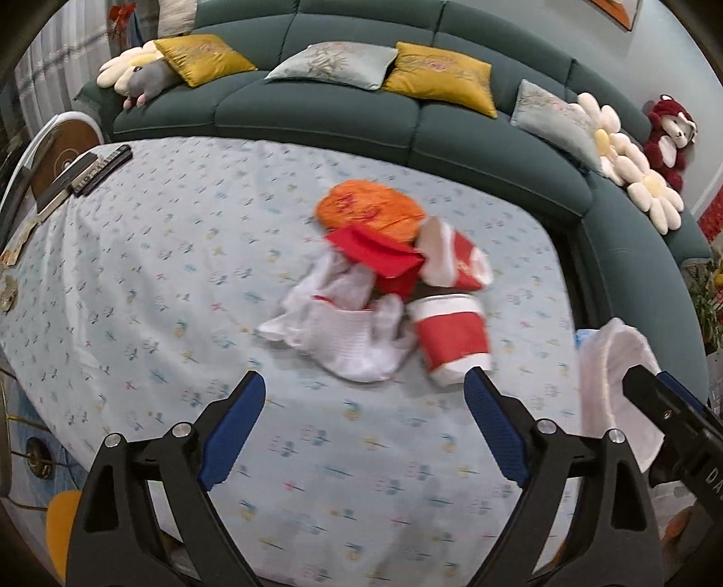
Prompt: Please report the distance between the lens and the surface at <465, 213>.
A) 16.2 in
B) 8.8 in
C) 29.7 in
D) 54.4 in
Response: A

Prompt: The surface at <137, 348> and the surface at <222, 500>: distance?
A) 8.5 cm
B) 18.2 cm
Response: B

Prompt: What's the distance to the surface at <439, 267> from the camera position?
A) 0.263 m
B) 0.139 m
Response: A

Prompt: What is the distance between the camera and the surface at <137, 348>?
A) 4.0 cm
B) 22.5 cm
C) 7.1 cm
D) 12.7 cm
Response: B

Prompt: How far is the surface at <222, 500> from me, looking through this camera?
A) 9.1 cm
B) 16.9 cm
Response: B

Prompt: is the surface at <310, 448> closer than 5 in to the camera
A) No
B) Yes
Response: A

